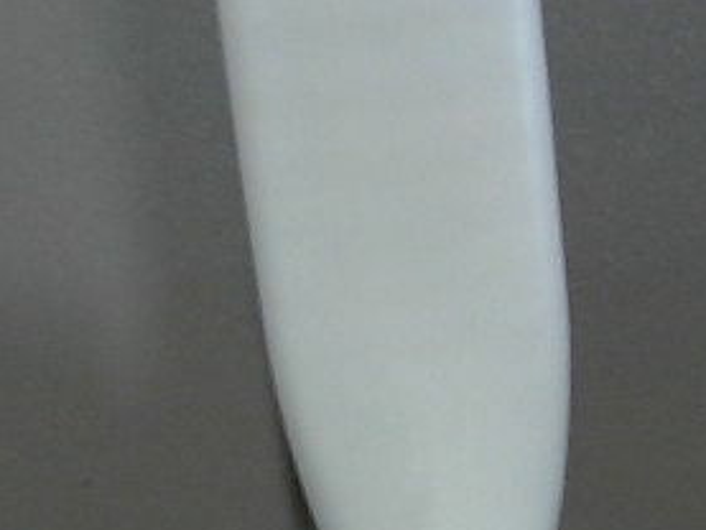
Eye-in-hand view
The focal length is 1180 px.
[request] Work out how far the point at (182,452) is from the camera's viewpoint.
[reply] 20.7 cm.
[request] Work out how far the point at (635,378) is from the camera's viewpoint.
[reply] 20.1 cm.
[request] Work out how far the point at (172,72) is from the camera's viewpoint.
[reply] 20.4 cm.
[request] Work out how far the point at (544,358) is from the camera's viewpoint.
[reply] 18.5 cm.
[request] Work out how far the point at (26,215) is from the camera's viewpoint.
[reply] 20.7 cm.
[request] Work out how far the point at (126,6) is from the camera's viewpoint.
[reply] 20.4 cm.
